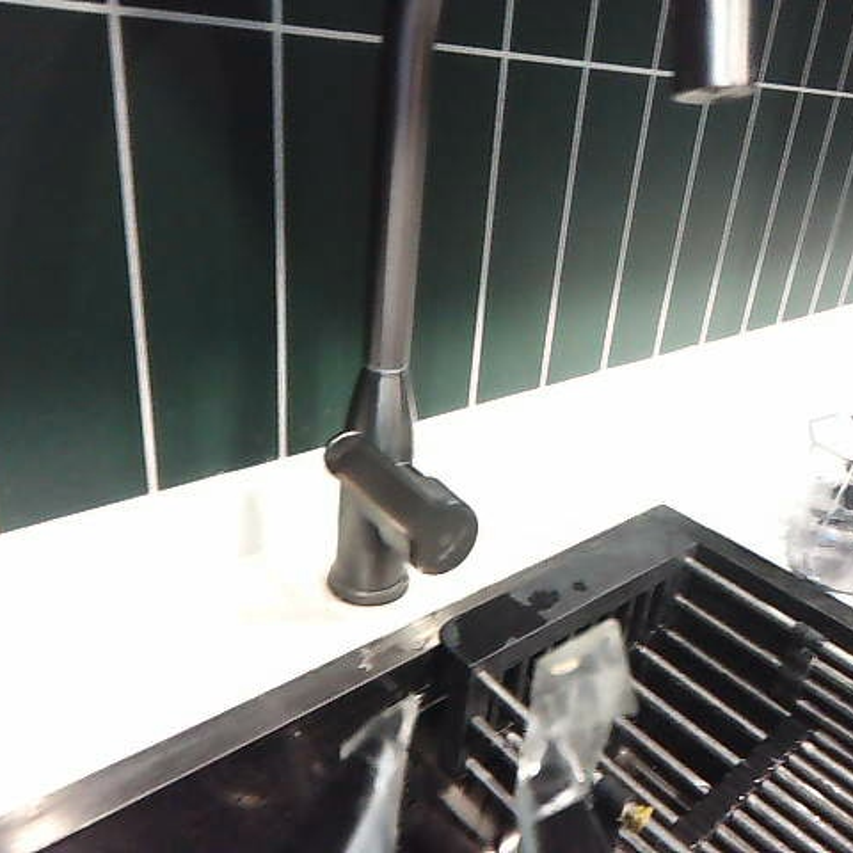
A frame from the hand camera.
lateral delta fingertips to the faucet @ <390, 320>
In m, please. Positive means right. -0.068
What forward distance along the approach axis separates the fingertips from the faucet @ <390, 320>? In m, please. 0.316
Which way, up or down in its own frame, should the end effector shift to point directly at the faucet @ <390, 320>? down
